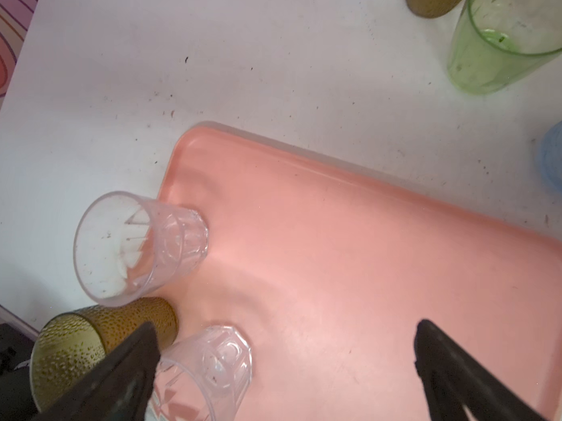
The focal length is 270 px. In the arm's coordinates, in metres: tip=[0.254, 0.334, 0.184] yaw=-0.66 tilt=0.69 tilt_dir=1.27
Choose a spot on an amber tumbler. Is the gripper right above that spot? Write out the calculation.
Amber tumbler: at (84, 334)
Going straight down, the gripper lands at: (328, 269)
Offset right in the picture ~ -0.170 m
Offset up in the picture ~ -0.037 m
Picture right, in the arm's axes = (cos(yaw), sin(yaw)) = (cos(-0.66), sin(-0.66)) = (0.790, -0.613)
Picture up, in the arm's axes = (-sin(yaw), cos(yaw)) = (0.613, 0.790)
Move = offset right * picture right + offset up * picture up = -0.170 * (0.790, -0.613) + (-0.037) * (0.613, 0.790) = (-0.157, 0.075) m
New position = tip + move = (0.254, 0.334) + (-0.157, 0.075) = (0.097, 0.409) m
Length of the move = sqrt((-0.157)**2 + 0.075**2) = 0.174 m
Lined up (within 0.02 m)? 0.174 >= 0.02, so no
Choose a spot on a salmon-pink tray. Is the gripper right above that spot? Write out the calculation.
Salmon-pink tray: at (338, 258)
Going straight down, the gripper lands at: (328, 269)
Offset right in the picture ~ 0.010 m
Offset up in the picture ~ 0.009 m
Picture right, in the arm's axes = (cos(yaw), sin(yaw)) = (cos(-0.66), sin(-0.66)) = (0.790, -0.613)
Picture up, in the arm's axes = (-sin(yaw), cos(yaw)) = (0.613, 0.790)
Move = offset right * picture right + offset up * picture up = 0.010 * (0.790, -0.613) + 0.009 * (0.613, 0.790) = (0.013, 0.001) m
New position = tip + move = (0.254, 0.334) + (0.013, 0.001) = (0.267, 0.335) m
Length of the move = sqrt(0.013**2 + 0.001**2) = 0.013 m
Lined up (within 0.02 m)? 0.013 < 0.02, so yes
